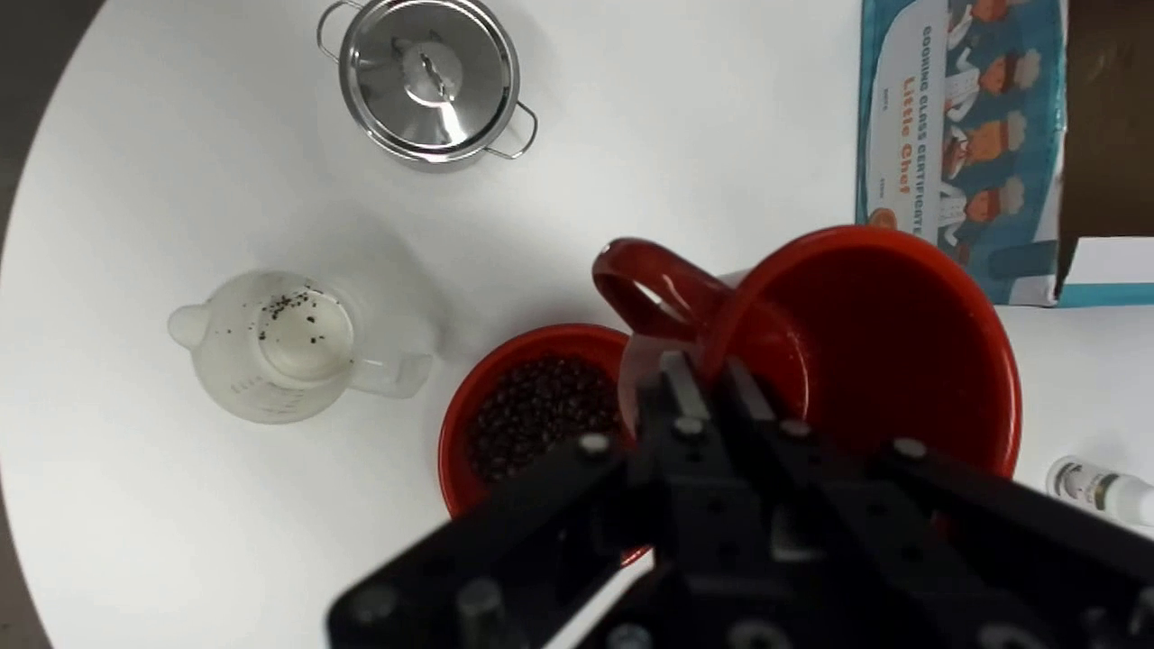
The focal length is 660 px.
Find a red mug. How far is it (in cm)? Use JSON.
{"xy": [895, 384], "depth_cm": 20.6}
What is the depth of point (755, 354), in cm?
23.8
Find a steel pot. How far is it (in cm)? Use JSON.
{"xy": [426, 57], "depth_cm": 36.6}
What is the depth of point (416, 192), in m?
0.434
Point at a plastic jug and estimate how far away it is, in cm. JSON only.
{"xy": [290, 341], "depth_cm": 42.5}
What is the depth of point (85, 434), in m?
0.410
